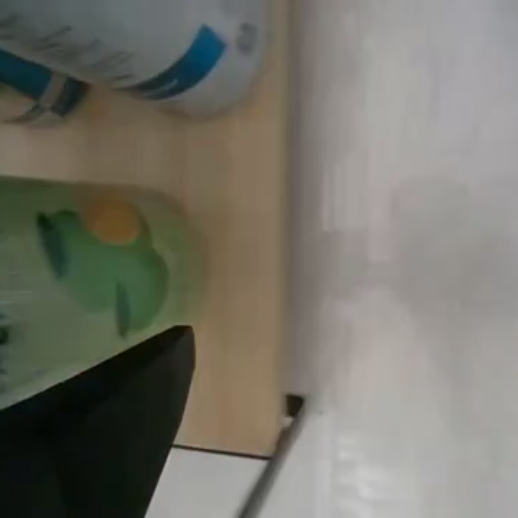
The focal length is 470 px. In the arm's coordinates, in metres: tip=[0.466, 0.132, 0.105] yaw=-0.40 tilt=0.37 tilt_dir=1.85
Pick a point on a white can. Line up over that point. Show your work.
White can: at (174, 51)
Spot straight below the gripper: (390, 291)
Error right in the image ≈ -0.046 m
Error up in the image ≈ 0.073 m
Image right, in the arm's axes = (cos(yaw), sin(yaw)) = (cos(-0.40), sin(-0.40)) = (0.921, -0.389)
Image up, in the arm's axes = (-sin(yaw), cos(yaw)) = (0.389, 0.921)
Move = error right × image right + error up × image up = -0.046 × (0.921, -0.389) + 0.073 × (0.389, 0.921) = (-0.014, 0.085) m
Goal = tip + move = (0.466, 0.132) + (-0.014, 0.085) = (0.452, 0.217) m
Distance to move = √((-0.014)² + 0.085²) = 0.086 m
Lined up before moving (within 0.02 m)? 0.086 ≥ 0.02, so no
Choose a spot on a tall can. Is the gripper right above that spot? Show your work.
Tall can: at (17, 275)
Spot straight below the gripper: (390, 291)
Error right in the image ≈ -0.063 m
Error up in the image ≈ 0.019 m
Image right, in the arm's axes = (cos(yaw), sin(yaw)) = (cos(-0.40), sin(-0.40)) = (0.921, -0.389)
Image up, in the arm's axes = (-sin(yaw), cos(yaw)) = (0.389, 0.921)
Move = error right × image right + error up × image up = -0.063 × (0.921, -0.389) + 0.019 × (0.389, 0.921) = (-0.051, 0.042) m
Goal = tip + move = (0.466, 0.132) + (-0.051, 0.042) = (0.415, 0.174) m
Distance to move = √((-0.051)² + 0.042²) = 0.066 m
Lined up (within 0.02 m)? 0.066 ≥ 0.02, so no
